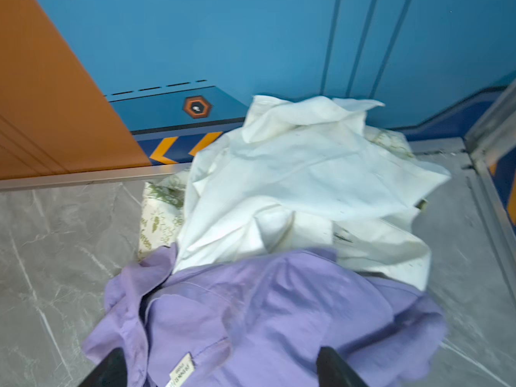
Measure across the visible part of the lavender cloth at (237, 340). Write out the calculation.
Actual size ≈ 41.9 cm
Edges: (95, 327), (430, 358)
Apparent size = √((430 − 95)² + (358 − 327)²) = 336 px
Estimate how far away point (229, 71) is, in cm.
35.1
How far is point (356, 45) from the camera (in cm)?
31.5
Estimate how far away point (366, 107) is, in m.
0.326
